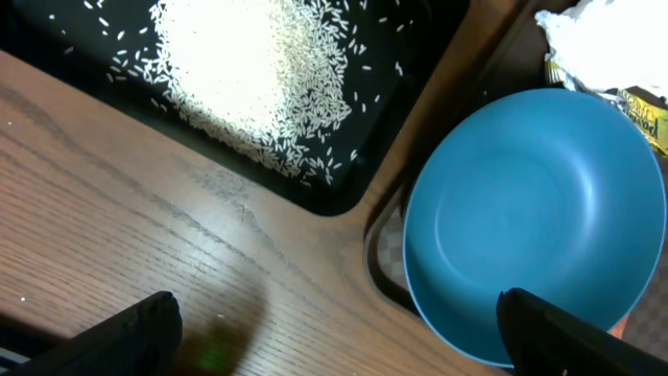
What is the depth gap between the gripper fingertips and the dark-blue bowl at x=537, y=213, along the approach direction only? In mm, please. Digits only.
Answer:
175
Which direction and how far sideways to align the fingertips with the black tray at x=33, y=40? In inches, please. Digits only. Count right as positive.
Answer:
-8
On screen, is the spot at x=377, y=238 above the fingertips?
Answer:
yes
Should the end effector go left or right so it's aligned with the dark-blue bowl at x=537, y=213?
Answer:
right
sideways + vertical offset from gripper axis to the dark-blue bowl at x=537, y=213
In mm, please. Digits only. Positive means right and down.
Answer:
[169, 72]
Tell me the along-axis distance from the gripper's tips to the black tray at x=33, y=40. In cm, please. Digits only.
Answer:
17
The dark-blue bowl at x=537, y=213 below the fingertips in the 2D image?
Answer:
no
